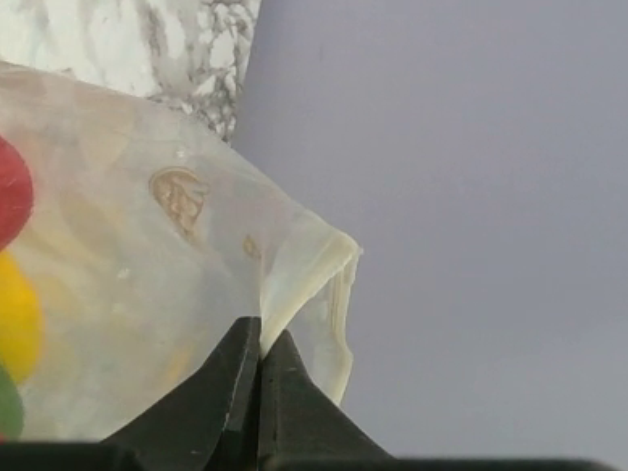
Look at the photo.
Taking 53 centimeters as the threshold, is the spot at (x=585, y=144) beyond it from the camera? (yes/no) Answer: Yes.
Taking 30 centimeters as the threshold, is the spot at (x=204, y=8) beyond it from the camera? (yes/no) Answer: Yes.
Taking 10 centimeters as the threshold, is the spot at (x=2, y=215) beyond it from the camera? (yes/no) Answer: Yes.
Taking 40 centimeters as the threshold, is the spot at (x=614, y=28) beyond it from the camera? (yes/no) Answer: Yes.
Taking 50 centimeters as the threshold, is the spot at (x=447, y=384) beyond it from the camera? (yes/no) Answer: Yes.
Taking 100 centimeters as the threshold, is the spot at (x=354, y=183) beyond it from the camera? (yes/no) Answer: No.
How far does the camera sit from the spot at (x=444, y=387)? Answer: Roughly 72.3 centimeters.
